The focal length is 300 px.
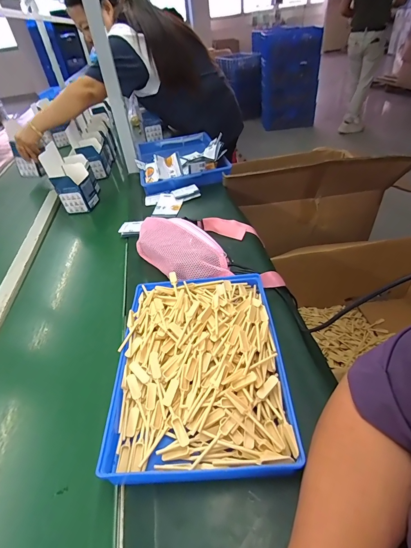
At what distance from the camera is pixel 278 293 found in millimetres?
573

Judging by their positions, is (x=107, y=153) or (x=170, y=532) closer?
(x=170, y=532)

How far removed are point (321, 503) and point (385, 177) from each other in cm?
96.5

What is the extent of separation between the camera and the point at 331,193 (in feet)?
3.463

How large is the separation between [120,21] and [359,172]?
3.126 ft

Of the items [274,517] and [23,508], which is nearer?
[274,517]

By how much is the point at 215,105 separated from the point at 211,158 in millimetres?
520

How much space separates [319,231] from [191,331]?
824mm

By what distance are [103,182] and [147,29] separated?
0.549 meters

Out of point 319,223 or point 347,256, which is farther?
point 319,223

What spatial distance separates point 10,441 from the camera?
1.400ft

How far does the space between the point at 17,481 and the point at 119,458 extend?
0.505 ft

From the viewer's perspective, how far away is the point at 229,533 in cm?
32.3

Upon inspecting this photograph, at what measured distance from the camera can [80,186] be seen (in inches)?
36.09

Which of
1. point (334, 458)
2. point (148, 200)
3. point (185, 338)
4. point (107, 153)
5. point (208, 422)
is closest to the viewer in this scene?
point (334, 458)

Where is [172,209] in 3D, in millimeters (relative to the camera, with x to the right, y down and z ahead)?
(-94, -186, 869)

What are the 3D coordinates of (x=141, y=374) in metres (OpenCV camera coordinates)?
(-0.090, 0.143, 0.430)

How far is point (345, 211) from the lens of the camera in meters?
1.081

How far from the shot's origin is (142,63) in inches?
42.53

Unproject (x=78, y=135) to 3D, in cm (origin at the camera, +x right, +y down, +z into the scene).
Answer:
(-49.2, -53.6, 117.2)

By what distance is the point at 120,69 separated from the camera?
1068 millimetres

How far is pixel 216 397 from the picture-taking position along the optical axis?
39.8cm

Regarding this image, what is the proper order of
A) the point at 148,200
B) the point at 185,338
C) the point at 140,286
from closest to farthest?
the point at 185,338
the point at 140,286
the point at 148,200
